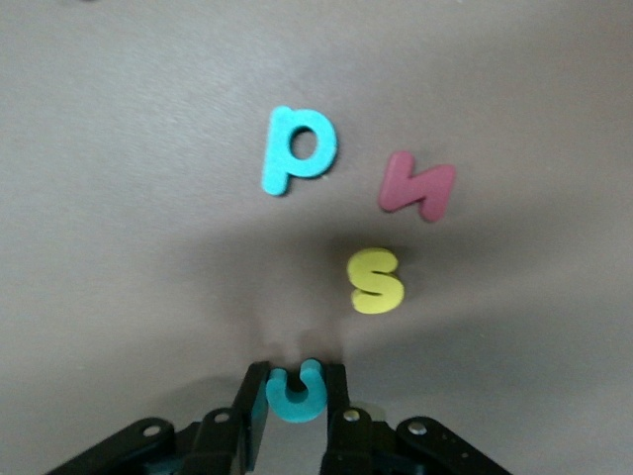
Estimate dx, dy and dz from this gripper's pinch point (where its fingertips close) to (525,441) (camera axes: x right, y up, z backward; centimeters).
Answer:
(10.1, -2.6, -0.3)

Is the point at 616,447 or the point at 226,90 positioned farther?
the point at 616,447

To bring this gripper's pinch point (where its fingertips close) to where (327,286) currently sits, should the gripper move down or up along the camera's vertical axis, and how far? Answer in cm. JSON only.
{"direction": "up", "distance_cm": 4.4}

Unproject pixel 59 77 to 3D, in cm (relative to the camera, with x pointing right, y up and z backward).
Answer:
(-9.4, 5.9, -13.7)

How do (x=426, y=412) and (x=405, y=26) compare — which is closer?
(x=405, y=26)

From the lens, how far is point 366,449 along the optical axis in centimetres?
9.7

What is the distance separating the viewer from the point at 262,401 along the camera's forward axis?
14.9cm

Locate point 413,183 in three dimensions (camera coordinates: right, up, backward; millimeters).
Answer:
(35, 21, -141)

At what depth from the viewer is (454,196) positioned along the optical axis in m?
0.15

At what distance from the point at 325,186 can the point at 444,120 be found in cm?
5.1

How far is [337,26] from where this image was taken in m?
0.14

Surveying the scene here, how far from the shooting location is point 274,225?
14.8cm

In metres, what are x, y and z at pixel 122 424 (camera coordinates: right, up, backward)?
(-0.083, -0.076, -0.159)

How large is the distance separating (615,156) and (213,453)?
17.5 centimetres

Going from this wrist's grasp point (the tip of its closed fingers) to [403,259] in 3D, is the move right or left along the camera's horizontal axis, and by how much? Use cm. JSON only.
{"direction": "right", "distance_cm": 4.3}

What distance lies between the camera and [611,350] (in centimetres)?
16.2

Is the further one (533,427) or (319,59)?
(533,427)

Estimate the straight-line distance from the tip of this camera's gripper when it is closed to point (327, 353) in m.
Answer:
0.02

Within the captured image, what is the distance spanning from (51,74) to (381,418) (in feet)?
0.60

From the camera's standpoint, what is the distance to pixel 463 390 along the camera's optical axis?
16.2cm

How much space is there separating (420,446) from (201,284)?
9.6 centimetres

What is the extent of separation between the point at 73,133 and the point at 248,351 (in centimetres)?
10.6

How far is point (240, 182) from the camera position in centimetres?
14.5

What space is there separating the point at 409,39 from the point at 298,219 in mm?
78

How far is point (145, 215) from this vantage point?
0.15 meters
